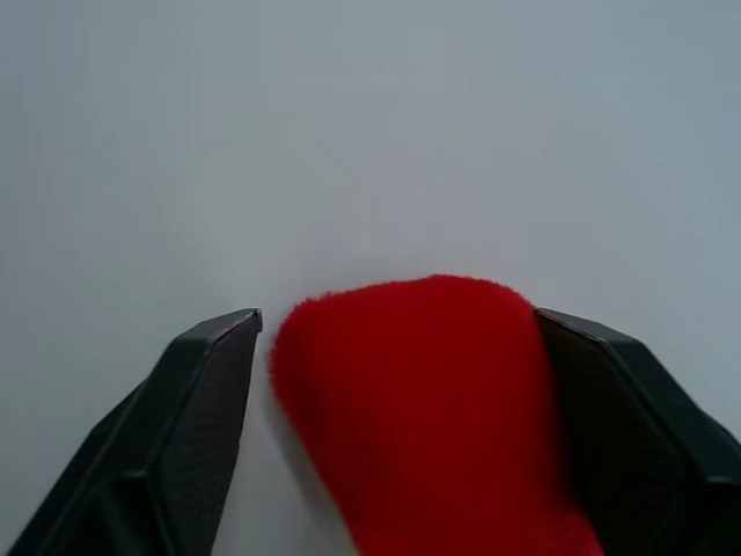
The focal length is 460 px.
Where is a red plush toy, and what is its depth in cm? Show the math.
Position in the image: (415, 390)
Edge pixels: (316, 466), (555, 399)
Size in pixels = sqrt((555 - 316)^2 + (466 - 399)^2) = 248 px
Physical size: about 4.6 cm
Distance = focal length * physical size / size in pixels = 460 * 4.6 / 248 = 8.5 cm
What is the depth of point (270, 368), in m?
0.095
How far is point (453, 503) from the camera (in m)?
0.074
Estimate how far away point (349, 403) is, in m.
0.082
